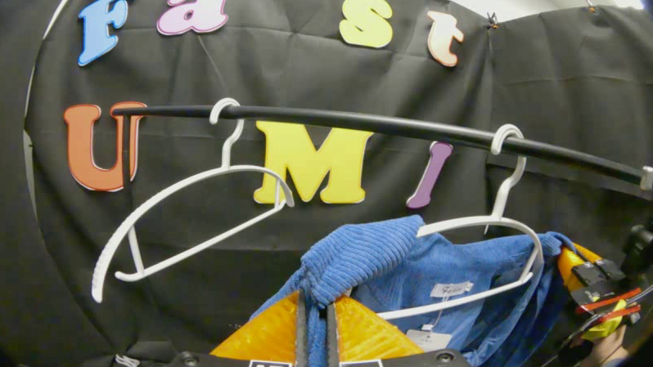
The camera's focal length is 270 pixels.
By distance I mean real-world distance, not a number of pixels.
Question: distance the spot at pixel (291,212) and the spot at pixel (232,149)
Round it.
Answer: About 25 centimetres apart.

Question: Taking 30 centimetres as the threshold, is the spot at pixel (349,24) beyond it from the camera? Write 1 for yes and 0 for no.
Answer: 1

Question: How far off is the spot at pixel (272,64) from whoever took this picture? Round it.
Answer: Roughly 61 centimetres from the viewpoint.

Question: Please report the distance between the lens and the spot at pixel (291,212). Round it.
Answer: Looks like 72 centimetres.

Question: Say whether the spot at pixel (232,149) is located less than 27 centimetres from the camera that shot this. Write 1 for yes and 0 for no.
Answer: 0

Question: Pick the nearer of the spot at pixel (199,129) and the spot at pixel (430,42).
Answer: I'd say the spot at pixel (199,129).

